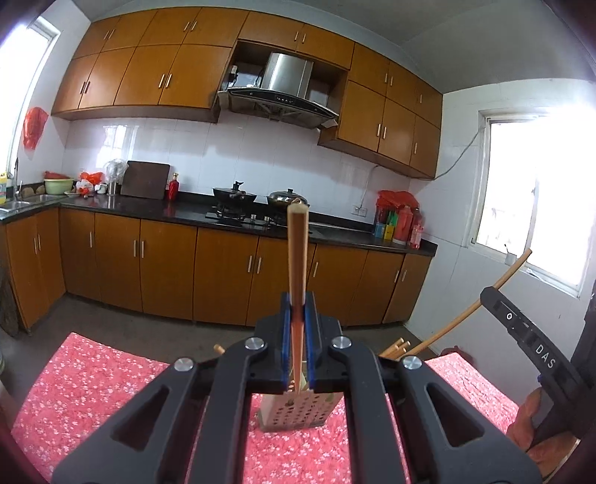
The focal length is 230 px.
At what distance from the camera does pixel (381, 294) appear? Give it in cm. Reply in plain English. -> The estimated depth of pixel (381, 294) from the camera is 175.0 cm.
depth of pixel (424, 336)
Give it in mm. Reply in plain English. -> Pixel (424, 336) is at a depth of 1729 mm.
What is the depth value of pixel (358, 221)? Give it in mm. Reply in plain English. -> The distance between the lens and pixel (358, 221) is 2129 mm.
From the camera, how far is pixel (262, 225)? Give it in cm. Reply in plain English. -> In this image, the depth of pixel (262, 225) is roughly 144.3 cm.
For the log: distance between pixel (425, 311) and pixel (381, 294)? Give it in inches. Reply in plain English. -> A straight line from pixel (425, 311) to pixel (381, 294) would be 20.5 in long.
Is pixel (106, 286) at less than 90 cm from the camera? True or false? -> False
